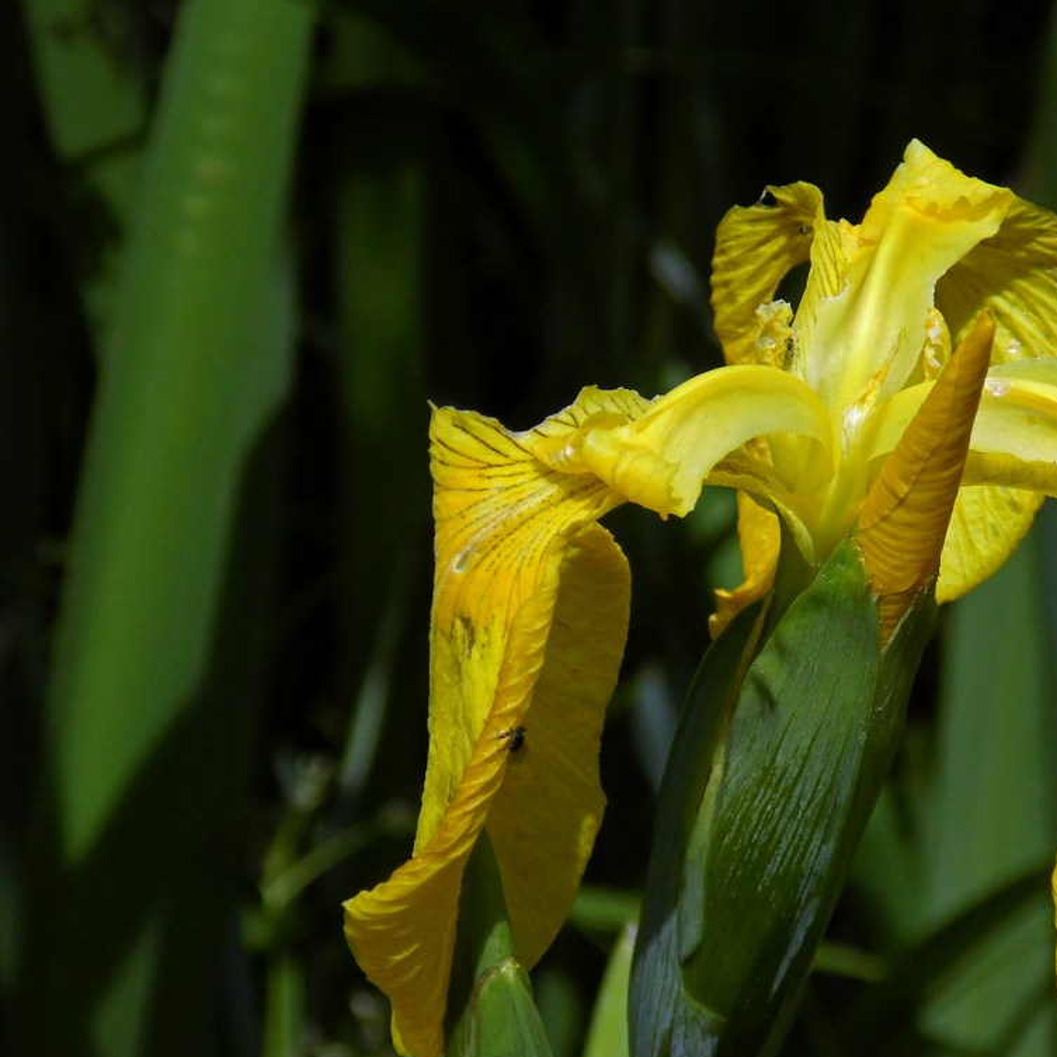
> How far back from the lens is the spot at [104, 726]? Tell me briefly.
Somewhere near 28.6 cm.
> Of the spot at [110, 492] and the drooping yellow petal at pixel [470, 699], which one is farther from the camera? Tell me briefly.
The spot at [110, 492], by depth.
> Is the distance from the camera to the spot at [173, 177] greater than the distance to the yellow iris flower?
yes
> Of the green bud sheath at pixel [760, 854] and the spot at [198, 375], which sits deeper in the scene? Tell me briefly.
The spot at [198, 375] is more distant.
